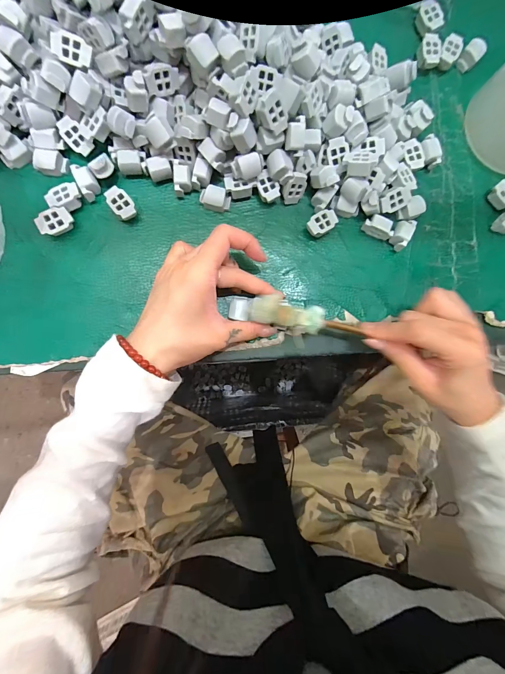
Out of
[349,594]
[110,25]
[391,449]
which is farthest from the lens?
[391,449]

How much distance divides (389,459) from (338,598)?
9.03 inches

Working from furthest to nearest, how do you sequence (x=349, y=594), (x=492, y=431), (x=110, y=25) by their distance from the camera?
(x=349, y=594) → (x=492, y=431) → (x=110, y=25)

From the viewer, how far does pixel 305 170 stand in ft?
0.87

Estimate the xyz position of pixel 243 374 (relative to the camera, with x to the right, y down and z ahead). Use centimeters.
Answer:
(-3.1, 12.9, 103.6)

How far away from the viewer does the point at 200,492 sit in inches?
17.31

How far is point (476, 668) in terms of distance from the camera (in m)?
0.21

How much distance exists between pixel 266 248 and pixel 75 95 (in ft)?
0.61

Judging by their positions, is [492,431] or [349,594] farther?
[349,594]

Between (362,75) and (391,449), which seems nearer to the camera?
(362,75)

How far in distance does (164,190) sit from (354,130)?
171 mm

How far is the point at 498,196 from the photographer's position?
285 mm

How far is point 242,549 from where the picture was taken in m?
0.34

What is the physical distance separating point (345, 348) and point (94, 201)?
0.27 meters

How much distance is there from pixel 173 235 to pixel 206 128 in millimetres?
89

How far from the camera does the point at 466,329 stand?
229 millimetres

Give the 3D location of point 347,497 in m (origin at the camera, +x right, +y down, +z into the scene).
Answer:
(0.142, 0.240, 0.449)

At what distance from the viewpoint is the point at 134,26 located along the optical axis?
216mm

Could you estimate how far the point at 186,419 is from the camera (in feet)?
1.71

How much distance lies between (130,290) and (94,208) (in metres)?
0.08

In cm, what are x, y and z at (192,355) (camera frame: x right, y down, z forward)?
(-4.6, 1.4, 22.9)

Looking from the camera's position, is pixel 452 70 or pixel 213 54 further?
pixel 452 70

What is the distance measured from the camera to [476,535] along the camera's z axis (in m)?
0.30
